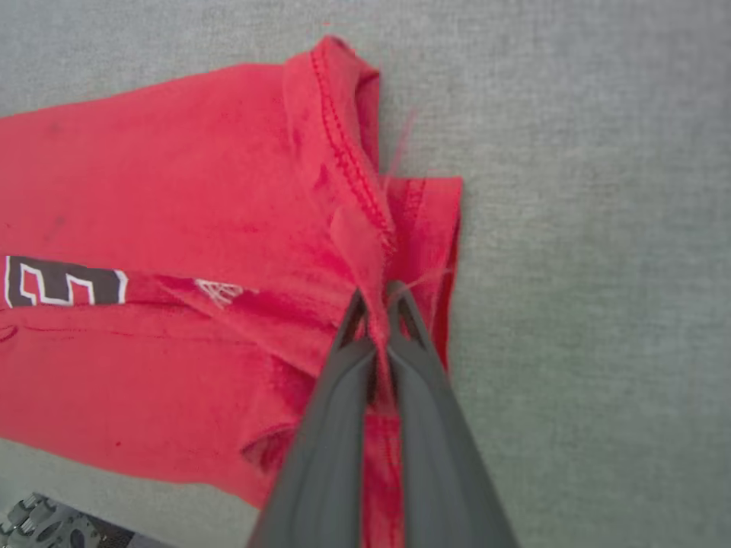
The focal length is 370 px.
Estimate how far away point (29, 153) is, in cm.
16.6
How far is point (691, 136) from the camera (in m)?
0.11
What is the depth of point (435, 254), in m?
0.12
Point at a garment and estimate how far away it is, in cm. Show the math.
Position in the image: (181, 208)
Edges: (176, 81), (176, 481)
Size in pixels = 481 - 81 = 400 px
Actual size: about 16.4 cm
Distance from the camera = focal length * actual size / size in pixels = 370 * 16.4 / 400 = 15.2 cm
